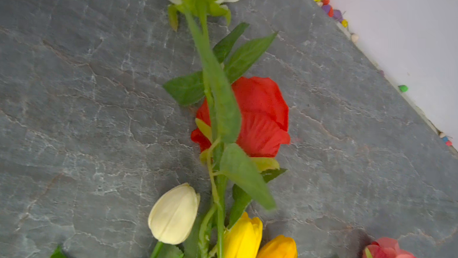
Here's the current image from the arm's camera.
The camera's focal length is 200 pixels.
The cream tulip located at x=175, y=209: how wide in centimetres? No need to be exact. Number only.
3

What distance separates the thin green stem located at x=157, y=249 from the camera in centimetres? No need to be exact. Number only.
16

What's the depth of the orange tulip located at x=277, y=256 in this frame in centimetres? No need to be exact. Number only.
18

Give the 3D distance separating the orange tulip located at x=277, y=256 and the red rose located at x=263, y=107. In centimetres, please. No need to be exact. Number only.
13

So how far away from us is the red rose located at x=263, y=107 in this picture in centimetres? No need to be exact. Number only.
15

